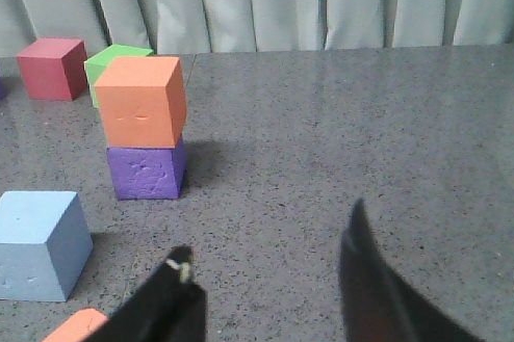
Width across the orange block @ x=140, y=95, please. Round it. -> 0.08 meters
